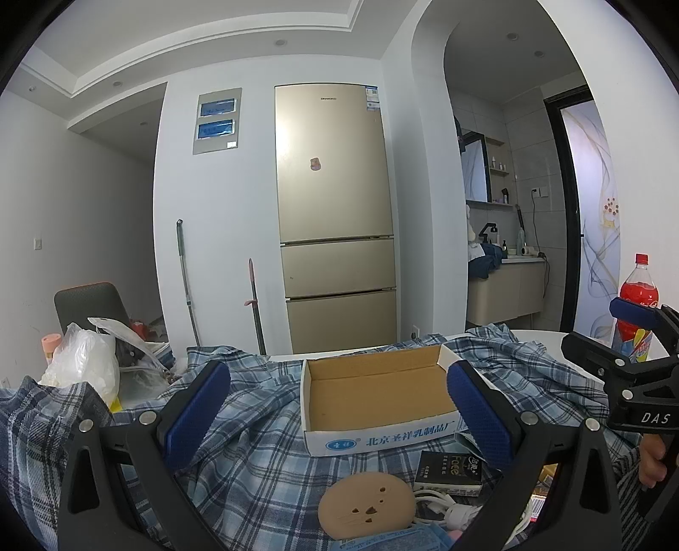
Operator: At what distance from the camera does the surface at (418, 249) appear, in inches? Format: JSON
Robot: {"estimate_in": 58.7}
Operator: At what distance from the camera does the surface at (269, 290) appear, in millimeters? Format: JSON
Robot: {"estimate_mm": 1625}
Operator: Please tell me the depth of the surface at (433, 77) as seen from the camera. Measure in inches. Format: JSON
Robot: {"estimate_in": 44.9}
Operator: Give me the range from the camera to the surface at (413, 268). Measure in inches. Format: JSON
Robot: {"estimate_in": 62.1}
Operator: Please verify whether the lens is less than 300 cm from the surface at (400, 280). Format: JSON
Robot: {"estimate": true}
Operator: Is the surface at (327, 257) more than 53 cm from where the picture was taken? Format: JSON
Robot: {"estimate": true}
